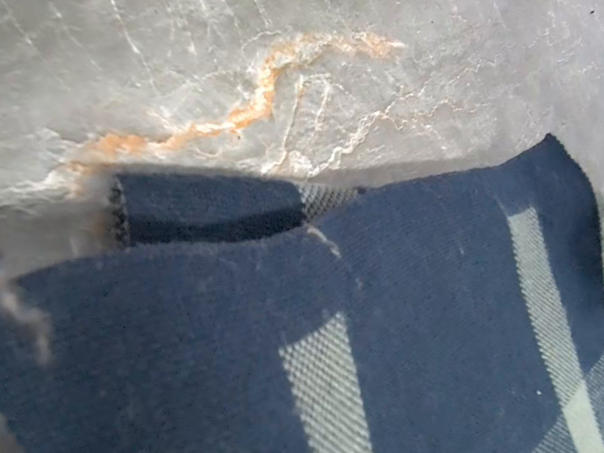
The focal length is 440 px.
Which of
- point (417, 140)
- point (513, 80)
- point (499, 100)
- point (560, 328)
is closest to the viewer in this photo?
point (417, 140)

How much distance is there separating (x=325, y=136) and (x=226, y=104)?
0.142ft

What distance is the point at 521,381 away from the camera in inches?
7.55

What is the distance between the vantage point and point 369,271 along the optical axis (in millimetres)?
148

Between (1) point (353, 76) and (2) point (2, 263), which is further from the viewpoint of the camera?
(1) point (353, 76)

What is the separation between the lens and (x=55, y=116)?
10.4cm

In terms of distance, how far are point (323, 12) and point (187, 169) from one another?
0.099 metres

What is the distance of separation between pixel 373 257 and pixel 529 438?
0.101 m

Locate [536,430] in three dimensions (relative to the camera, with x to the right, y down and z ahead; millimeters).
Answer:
(94, 79, 188)

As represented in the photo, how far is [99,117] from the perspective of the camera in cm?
11.2

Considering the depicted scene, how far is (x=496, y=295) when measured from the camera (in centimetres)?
20.1

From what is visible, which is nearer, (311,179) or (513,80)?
(311,179)

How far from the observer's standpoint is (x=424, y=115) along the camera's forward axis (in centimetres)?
22.5

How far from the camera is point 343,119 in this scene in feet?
0.597

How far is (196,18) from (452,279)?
0.127m

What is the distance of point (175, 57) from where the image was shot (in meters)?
0.134

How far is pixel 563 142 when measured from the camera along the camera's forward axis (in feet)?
1.142

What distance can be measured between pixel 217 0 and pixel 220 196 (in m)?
0.065

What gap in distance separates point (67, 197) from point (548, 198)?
264mm

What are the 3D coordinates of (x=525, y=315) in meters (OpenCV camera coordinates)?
(0.099, 0.039, 0.214)

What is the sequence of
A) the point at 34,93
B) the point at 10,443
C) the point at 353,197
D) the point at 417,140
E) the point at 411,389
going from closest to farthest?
the point at 10,443
the point at 34,93
the point at 411,389
the point at 353,197
the point at 417,140

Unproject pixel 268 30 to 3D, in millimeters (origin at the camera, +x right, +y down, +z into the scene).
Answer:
(-13, -64, 166)

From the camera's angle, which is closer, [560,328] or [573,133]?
[560,328]
